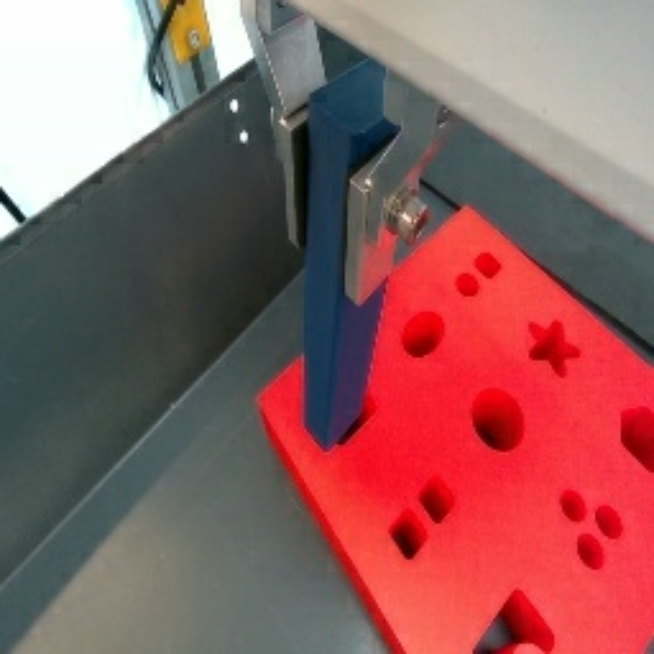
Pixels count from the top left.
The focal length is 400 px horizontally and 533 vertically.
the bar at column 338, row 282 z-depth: 15.3 cm.
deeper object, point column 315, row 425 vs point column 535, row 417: Point column 535, row 417.
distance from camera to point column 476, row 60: 6.6 cm.
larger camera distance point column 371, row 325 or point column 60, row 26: Point column 60, row 26.
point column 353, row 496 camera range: 25.2 cm.
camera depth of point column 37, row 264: 24.4 cm.
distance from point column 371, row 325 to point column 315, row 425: 6.3 cm.
